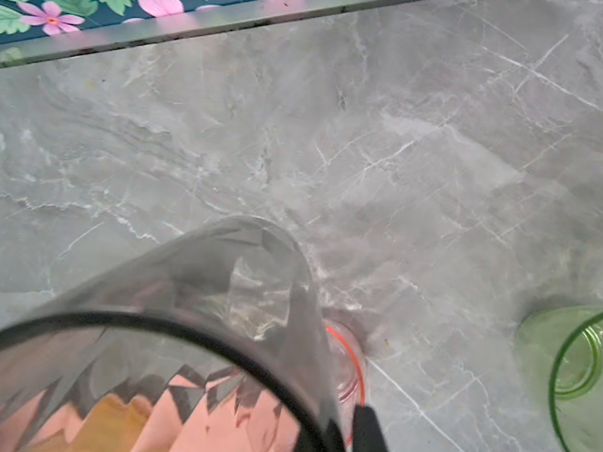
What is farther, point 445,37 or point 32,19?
point 32,19

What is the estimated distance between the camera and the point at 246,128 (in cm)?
41.1

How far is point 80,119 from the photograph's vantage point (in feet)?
1.493

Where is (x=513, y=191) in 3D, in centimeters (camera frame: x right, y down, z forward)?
(17.6, -2.7, 34.9)

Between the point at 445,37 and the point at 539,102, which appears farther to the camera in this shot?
the point at 445,37

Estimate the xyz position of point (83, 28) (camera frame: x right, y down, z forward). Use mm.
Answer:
(-233, -200, 468)

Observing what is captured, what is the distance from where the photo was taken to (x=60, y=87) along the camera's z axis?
46.5 cm

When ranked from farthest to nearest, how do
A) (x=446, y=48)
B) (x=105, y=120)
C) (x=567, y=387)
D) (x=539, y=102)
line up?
(x=105, y=120) > (x=446, y=48) > (x=539, y=102) > (x=567, y=387)

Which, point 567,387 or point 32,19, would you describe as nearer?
point 567,387

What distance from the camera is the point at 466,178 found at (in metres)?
0.359

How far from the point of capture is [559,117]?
1.134 ft

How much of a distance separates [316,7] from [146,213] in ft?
0.817

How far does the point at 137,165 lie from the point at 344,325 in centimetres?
24.6

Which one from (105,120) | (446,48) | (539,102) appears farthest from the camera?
(105,120)

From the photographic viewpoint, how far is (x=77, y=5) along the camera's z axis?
433mm

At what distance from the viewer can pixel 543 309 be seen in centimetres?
33.8

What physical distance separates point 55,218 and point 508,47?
0.454 meters

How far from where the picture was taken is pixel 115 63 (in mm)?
453

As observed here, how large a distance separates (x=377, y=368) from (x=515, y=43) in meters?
0.283

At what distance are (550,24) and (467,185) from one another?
5.94 inches

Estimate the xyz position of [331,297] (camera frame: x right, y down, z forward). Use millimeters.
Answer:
(28, 55, 377)

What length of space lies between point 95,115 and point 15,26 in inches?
5.06

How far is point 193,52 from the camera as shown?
0.433m
